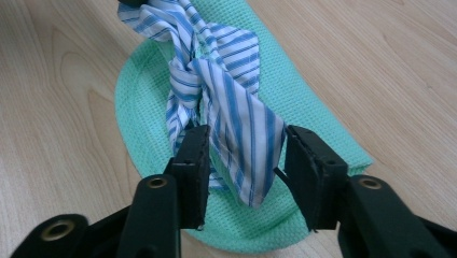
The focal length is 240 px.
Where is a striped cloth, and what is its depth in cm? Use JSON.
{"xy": [213, 65], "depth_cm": 10.0}
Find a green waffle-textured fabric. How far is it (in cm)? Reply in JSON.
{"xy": [245, 229], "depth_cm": 13.0}
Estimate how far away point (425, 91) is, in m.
0.180
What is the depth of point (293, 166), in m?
0.090
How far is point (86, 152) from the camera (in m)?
0.148
